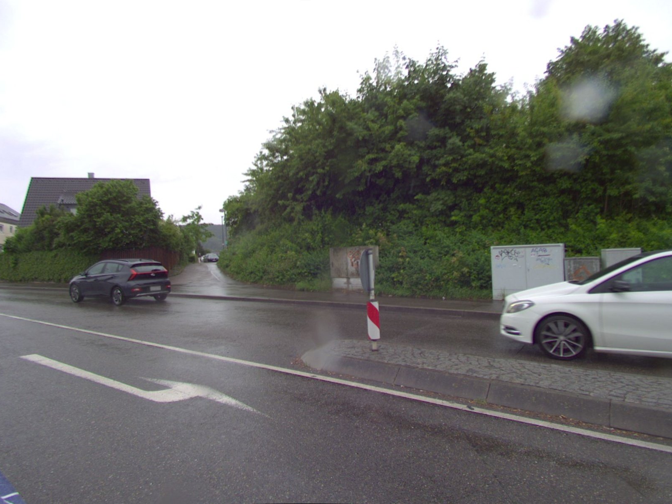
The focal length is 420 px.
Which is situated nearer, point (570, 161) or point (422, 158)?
point (570, 161)

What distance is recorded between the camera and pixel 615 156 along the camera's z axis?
14082 millimetres

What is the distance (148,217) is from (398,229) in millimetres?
13626

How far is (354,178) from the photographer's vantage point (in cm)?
1670

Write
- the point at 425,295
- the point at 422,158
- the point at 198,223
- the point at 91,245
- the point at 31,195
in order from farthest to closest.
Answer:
the point at 198,223
the point at 31,195
the point at 91,245
the point at 422,158
the point at 425,295

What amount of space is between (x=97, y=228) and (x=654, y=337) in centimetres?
2252

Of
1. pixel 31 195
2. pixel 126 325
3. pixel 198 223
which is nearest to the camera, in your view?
pixel 126 325

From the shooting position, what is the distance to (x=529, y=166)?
14568 millimetres

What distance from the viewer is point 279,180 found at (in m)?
20.9

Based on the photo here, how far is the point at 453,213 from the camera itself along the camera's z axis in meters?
15.5

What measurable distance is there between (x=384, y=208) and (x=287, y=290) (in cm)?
520

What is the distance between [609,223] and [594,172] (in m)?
1.76

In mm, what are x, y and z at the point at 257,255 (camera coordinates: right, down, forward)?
(-3902, 199, 20440)

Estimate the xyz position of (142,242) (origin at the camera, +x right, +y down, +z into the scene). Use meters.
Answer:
(-10.59, -0.51, 22.26)

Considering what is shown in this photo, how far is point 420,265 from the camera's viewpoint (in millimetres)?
13843

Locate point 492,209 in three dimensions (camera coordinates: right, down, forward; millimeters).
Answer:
(5682, -1487, 15673)

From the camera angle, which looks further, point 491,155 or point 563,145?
point 491,155

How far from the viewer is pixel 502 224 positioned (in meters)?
15.9

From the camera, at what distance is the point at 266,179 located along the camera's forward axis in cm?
2080

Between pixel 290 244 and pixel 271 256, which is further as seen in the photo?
pixel 271 256

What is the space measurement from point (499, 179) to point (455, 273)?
14.3ft

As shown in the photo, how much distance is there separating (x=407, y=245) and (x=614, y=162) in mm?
6911

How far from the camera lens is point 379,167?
15.8m
